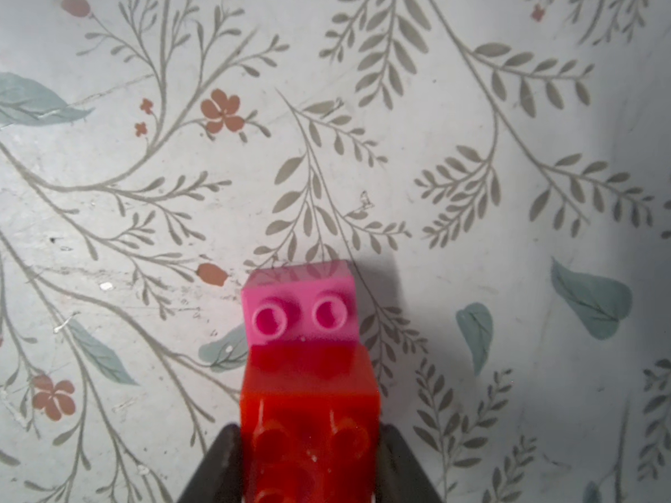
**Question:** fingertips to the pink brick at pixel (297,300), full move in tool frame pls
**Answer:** left: 0.5 cm / up: 2.6 cm / forward: 2.3 cm

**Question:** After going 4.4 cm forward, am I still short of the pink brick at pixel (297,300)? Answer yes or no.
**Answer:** no

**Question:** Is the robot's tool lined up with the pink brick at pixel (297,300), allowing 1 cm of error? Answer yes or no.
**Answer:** no

